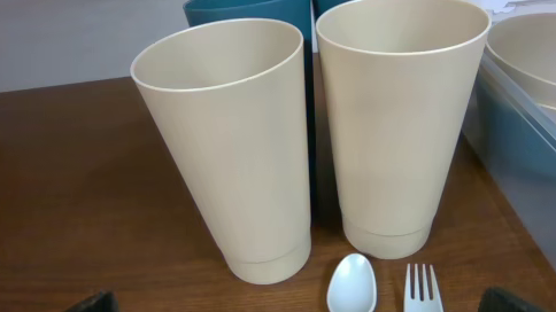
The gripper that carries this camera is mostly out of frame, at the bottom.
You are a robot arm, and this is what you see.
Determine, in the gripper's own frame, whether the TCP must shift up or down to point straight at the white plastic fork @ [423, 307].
Down.

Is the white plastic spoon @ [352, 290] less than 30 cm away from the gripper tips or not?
Yes.

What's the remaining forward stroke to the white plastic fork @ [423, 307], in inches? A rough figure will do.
4 in.

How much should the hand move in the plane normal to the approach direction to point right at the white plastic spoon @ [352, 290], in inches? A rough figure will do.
Right by 1 in / down by 4 in.

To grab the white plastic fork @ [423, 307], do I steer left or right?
Right.

